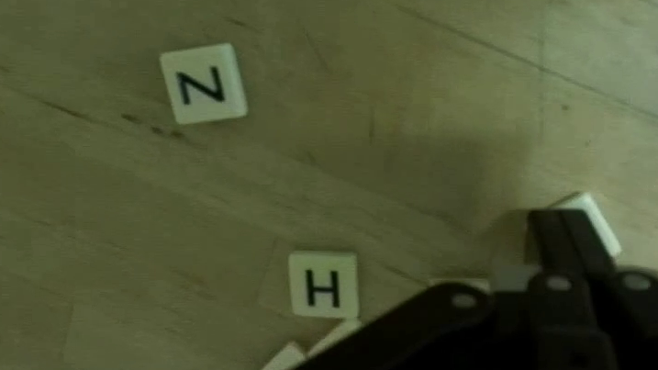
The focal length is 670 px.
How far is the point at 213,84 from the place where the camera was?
0.585ft

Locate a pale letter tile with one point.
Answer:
(600, 223)

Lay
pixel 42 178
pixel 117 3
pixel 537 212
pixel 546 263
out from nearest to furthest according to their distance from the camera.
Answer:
pixel 546 263 → pixel 537 212 → pixel 117 3 → pixel 42 178

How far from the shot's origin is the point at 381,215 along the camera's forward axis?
0.181 m

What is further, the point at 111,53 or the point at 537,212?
the point at 111,53

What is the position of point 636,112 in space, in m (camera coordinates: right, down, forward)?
(0.074, -0.018, 0.155)

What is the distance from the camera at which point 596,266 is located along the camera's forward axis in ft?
0.426

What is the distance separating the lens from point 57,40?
19.2 centimetres

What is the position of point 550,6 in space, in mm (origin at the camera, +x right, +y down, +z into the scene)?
(52, -42, 153)

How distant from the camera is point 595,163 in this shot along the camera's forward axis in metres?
0.161

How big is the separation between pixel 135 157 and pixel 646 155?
0.447ft

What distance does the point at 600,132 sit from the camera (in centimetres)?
15.8

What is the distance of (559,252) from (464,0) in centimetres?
6.4

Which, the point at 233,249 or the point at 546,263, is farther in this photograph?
the point at 233,249

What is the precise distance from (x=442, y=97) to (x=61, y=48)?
10.2cm

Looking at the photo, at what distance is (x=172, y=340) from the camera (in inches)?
8.34

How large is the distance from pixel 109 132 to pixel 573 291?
13.4 centimetres

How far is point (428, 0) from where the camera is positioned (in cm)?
16.1
